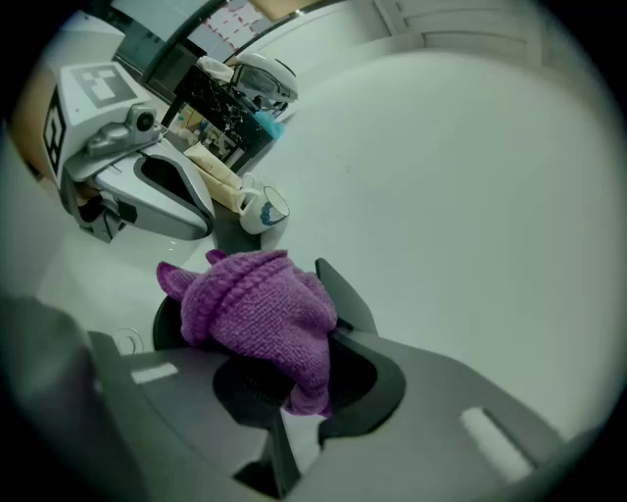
Q: Pixel <227, 189> or pixel <279, 115>, which one's closer? Tell me briefly.
A: It's pixel <227, 189>.
Q: So how far away from us is pixel <243, 331> in this picture? Tell me briefly.
A: The camera is 2in from pixel <243, 331>.
Q: Camera distance of pixel <279, 144>? Tell me briefly.
A: 22in.
Q: Please tell me the depth of pixel <359, 267> as seen from the camera. Tell me briefly.
A: It's roughly 8in from the lens.
Q: What is the depth value of pixel <402, 213>? Tell me briefly.
A: About 7in from the camera.
Q: What's the z-distance of pixel <313, 204> from the camera? Tell me briefly.
A: Depth: 11in.
Q: Roughly how far is pixel <227, 189> from pixel <359, 267> in the actual scene? Tell me briefly.
A: Roughly 11in in a straight line.
